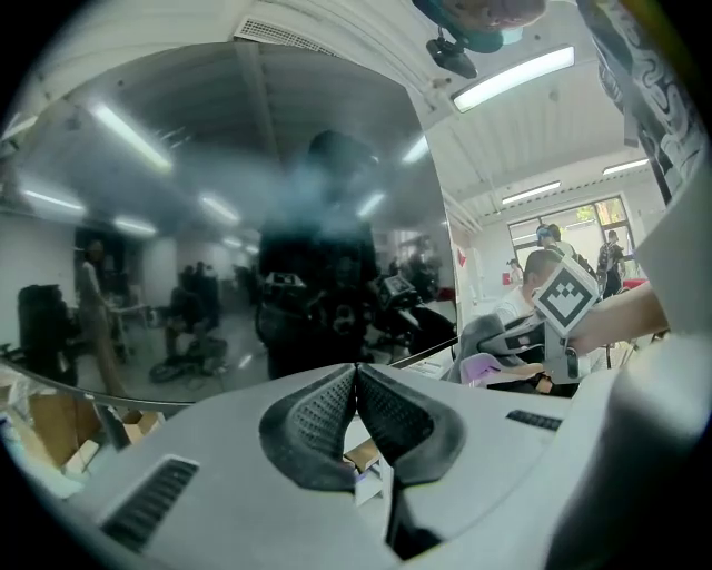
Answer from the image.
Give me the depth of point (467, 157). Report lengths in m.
It's roughly 2.019 m from the lens.
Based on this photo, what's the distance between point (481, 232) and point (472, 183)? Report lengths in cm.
Best guess: 135.3 cm.
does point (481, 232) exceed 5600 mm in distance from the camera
No
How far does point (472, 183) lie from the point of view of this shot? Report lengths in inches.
It's roughly 102.9 in from the lens.
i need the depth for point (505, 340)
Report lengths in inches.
It's roughly 7.7 in from the lens.
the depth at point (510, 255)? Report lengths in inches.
117.1 in.
